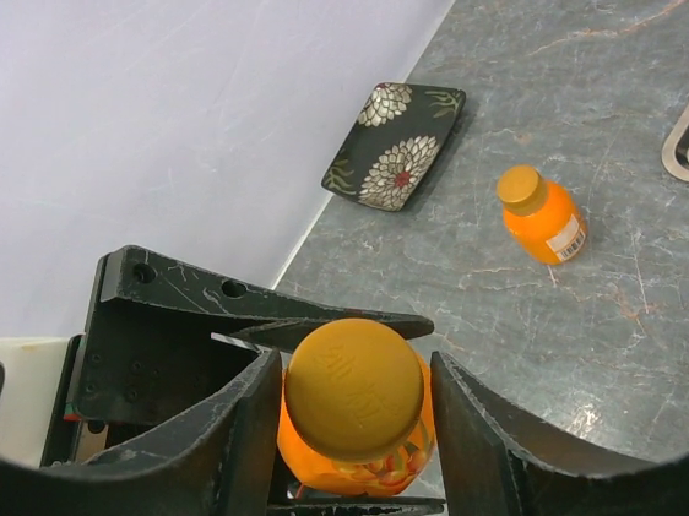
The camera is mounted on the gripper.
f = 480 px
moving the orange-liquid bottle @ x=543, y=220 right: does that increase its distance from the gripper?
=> yep
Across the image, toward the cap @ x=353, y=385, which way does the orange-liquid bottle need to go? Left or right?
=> left
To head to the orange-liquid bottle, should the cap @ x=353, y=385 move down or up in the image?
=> up
